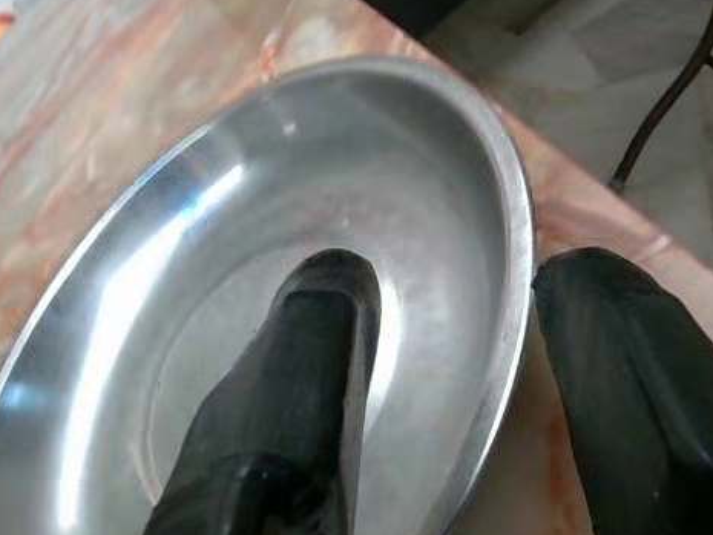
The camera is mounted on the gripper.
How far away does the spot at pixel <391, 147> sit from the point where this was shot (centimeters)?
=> It's about 18.9 cm away.
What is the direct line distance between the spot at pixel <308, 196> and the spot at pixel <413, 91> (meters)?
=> They're about 0.060 m apart.
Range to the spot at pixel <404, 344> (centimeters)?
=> Looks like 15.9 cm.
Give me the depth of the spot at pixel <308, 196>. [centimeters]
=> The spot at pixel <308, 196> sits about 21.5 cm away.
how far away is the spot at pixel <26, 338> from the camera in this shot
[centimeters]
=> Approximately 21.9 cm.
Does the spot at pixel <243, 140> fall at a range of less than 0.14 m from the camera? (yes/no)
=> No
